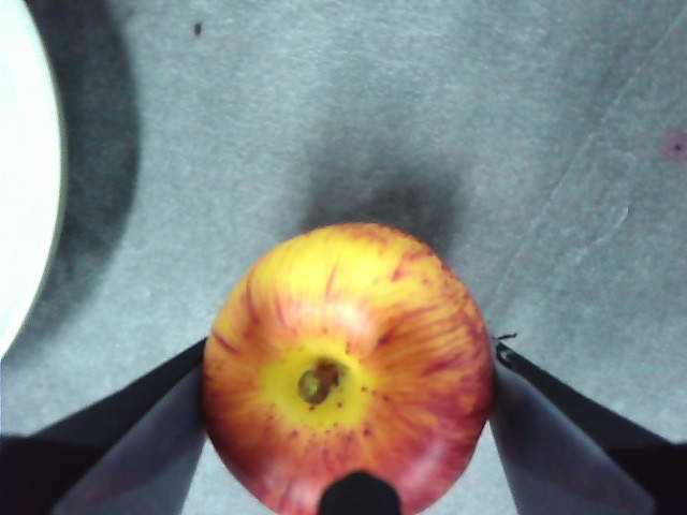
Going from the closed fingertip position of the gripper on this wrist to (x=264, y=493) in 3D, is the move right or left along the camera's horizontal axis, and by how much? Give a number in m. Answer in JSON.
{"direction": "left", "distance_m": 0.018}

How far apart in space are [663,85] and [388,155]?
0.294 feet

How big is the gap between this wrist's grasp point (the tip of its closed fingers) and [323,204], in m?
0.053

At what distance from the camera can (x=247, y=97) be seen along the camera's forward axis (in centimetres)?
16.3

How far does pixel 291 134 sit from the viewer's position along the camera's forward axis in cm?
16.2

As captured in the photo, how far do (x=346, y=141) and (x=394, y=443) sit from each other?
0.101 metres

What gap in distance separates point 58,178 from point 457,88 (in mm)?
127

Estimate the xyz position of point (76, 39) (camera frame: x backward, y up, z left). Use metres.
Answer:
(-0.165, 0.074, 0.093)

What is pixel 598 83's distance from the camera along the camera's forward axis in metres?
0.155

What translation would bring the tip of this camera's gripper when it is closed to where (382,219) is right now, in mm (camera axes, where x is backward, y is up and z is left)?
(-28, 38, -10)

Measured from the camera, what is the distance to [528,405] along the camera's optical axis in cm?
10.3

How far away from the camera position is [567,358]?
6.33 inches

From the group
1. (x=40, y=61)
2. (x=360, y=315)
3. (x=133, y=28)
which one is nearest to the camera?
(x=360, y=315)

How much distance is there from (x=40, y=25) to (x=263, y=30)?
78 mm

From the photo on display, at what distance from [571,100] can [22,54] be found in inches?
6.76

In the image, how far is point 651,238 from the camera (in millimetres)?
157

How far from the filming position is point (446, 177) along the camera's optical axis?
0.524 feet

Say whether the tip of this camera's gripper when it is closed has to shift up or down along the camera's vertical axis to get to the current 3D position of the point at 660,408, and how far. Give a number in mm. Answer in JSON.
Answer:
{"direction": "down", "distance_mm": 24}

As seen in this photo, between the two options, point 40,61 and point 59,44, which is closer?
point 40,61

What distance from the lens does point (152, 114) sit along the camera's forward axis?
165 mm

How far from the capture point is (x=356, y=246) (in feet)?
0.338

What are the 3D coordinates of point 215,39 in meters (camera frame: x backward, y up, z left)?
(-0.162, 0.072, 0.046)

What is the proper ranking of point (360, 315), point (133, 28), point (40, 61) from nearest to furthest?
point (360, 315)
point (40, 61)
point (133, 28)

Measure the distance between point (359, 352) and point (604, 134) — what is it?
0.115 m

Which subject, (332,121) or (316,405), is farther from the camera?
(332,121)

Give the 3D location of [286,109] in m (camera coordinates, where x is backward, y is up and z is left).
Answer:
(-0.162, 0.049, 0.022)
